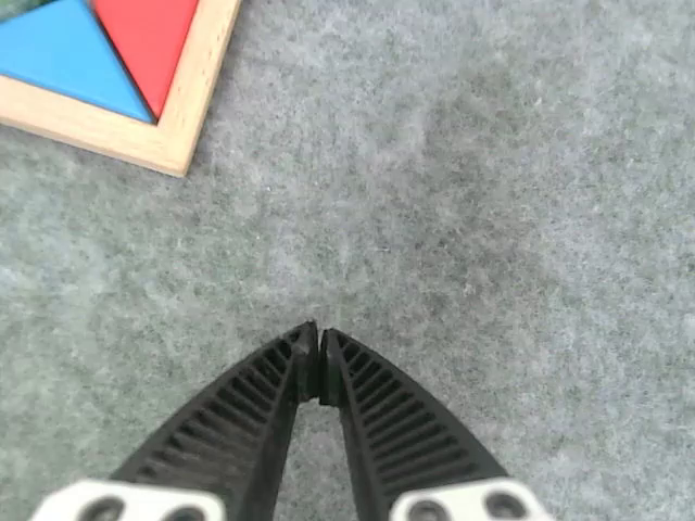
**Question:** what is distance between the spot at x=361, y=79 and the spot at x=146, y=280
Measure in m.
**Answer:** My estimate is 0.086 m.

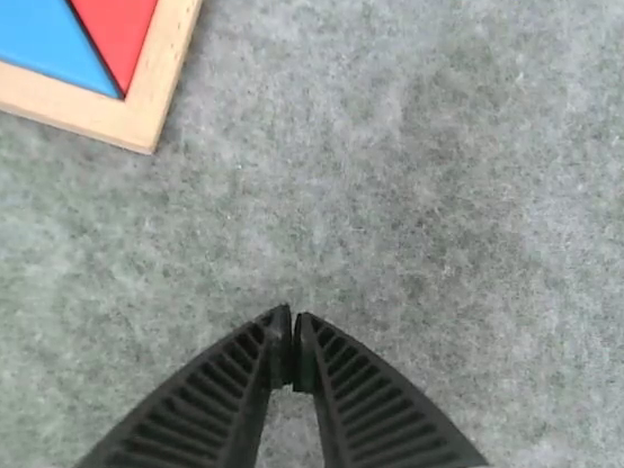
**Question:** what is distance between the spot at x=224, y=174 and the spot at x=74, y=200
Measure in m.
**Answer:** My estimate is 0.037 m.

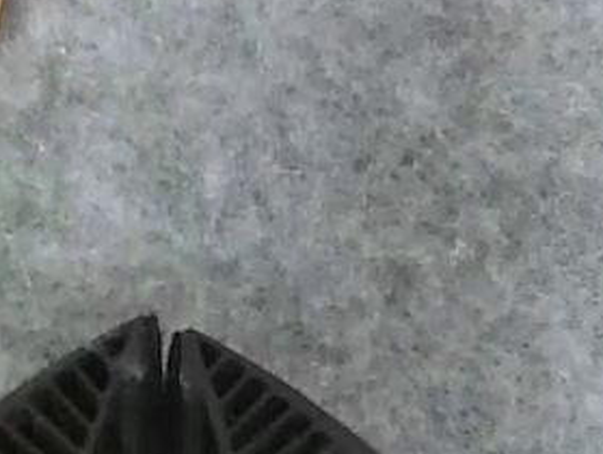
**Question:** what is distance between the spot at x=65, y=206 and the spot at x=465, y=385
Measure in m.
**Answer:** My estimate is 0.068 m.

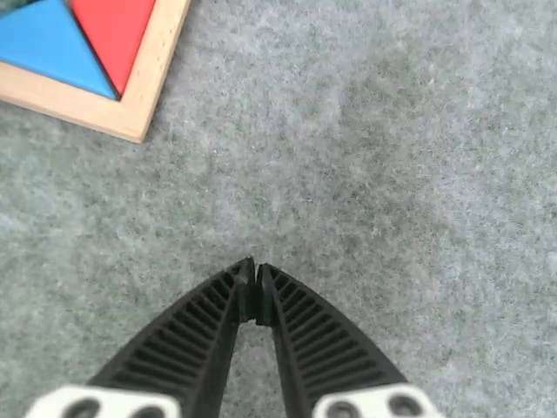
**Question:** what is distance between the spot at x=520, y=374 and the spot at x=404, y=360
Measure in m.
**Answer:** My estimate is 0.057 m.

